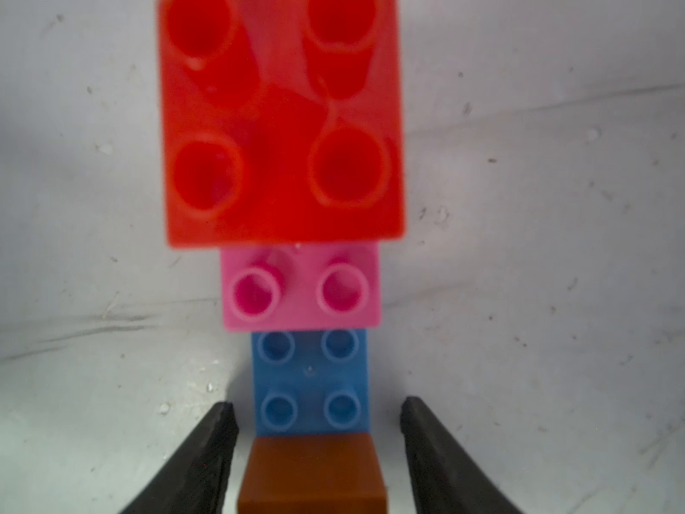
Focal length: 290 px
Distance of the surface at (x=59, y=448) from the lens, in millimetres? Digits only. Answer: 92
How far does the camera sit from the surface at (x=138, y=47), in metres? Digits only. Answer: 0.086
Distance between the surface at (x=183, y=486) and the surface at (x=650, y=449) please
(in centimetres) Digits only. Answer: 14.7
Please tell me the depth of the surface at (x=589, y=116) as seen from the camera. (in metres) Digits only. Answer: 0.101
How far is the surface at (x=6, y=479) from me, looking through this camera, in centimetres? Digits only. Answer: 9.1
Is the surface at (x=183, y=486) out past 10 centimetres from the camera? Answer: nope
